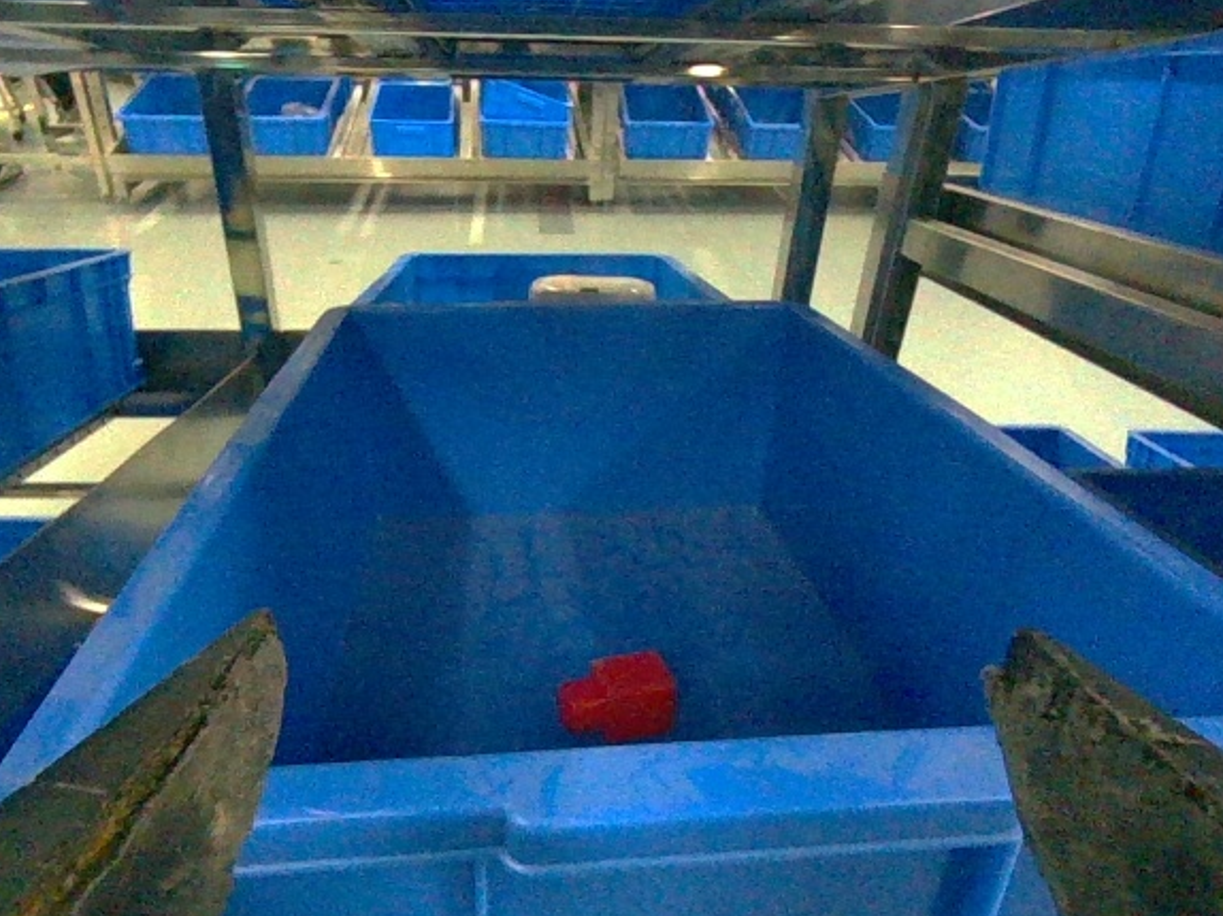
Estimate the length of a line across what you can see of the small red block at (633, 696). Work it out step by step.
Real span: about 6.1 cm
Endpoints: (559, 708), (676, 690)
Span in pixels = sqrt((676 - 559)^2 + (708 - 690)^2) = 118 px
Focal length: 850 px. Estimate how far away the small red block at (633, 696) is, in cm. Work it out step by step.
Distance from the camera = focal length * real span / span in pixels = 850 * 6.1 / 118 = 43.9 cm
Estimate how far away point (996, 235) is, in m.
0.87
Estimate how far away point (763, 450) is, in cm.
67.9
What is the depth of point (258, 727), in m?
0.09
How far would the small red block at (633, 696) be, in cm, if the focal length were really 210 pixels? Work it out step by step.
Distance from the camera = focal length * real span / span in pixels = 210 * 6.1 / 118 = 10.9 cm
